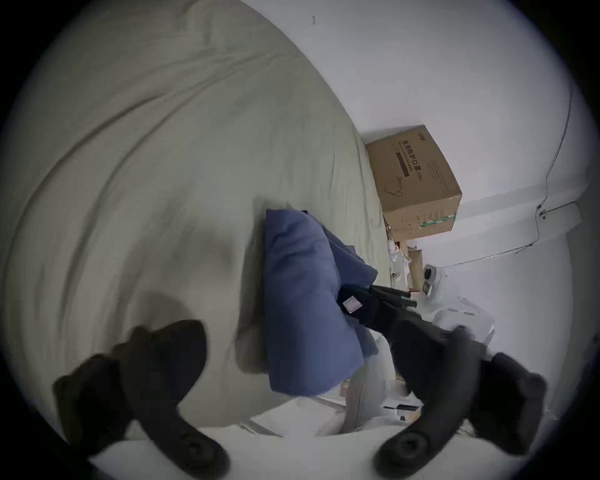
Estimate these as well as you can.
Report the depth value at the spot at (379, 133).
104 centimeters
Report the depth value at the spot at (146, 261).
8 centimeters
Report the depth value at the spot at (361, 196).
53 centimeters
Report the depth value at the spot at (408, 135).
95 centimeters
Report the depth value at the spot at (203, 187).
12 centimeters
Report the depth value at the spot at (240, 209).
14 centimeters
Say the depth of the spot at (326, 164).
34 centimeters
